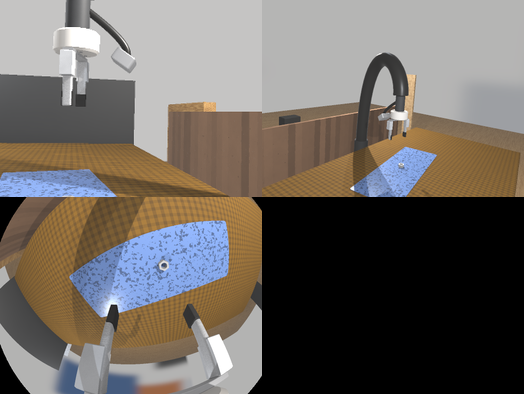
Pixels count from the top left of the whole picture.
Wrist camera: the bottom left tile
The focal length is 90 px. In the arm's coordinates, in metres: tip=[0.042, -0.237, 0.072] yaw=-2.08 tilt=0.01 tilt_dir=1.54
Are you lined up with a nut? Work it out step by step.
Nut: at (165, 267)
Going straight down, the gripper lands at: (145, 266)
Error right in the picture ≈ 0.056 m
Error up in the picture ≈ 0.003 m
Picture right, in the arm's axes = (cos(yaw), sin(yaw)) = (cos(-2.08), sin(-2.08)) = (-0.487, -0.873)
Picture up, in the arm's axes = (-sin(yaw), cos(yaw)) = (0.873, -0.487)
Move = error right * picture right + error up * picture up = 0.056 * (-0.487, -0.873) + 0.003 * (0.873, -0.487) = (-0.025, -0.050) m
Goal = tip + move = (0.042, -0.237) + (-0.025, -0.050) = (0.017, -0.287) m
Length of the move = sqrt((-0.025)^2 + (-0.050)^2) = 0.056 m
Lined up (within 0.02 m)? 0.056 >= 0.02, so no
